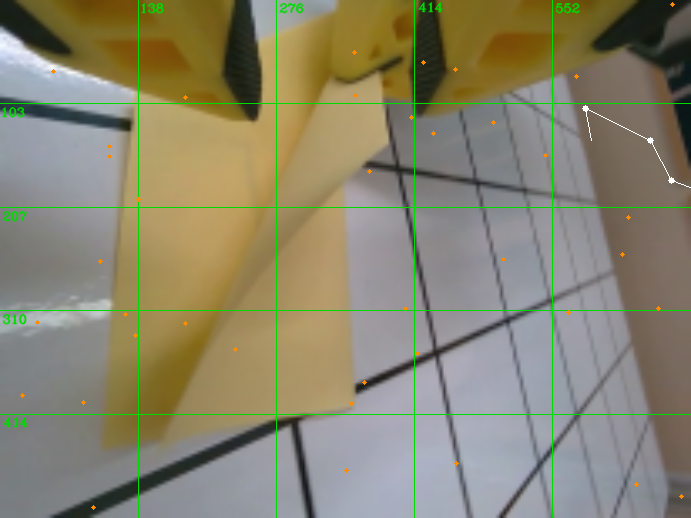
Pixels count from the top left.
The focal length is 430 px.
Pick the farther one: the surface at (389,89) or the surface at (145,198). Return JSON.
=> {"value": "surface at (389,89)"}
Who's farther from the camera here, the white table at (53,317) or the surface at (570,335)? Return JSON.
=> {"value": "surface at (570,335)"}
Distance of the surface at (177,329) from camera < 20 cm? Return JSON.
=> {"value": true}
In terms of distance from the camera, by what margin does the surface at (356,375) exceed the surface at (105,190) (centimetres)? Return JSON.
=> {"value_cm": 5.8}
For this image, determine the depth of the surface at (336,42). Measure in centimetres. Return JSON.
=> {"value_cm": 16.9}
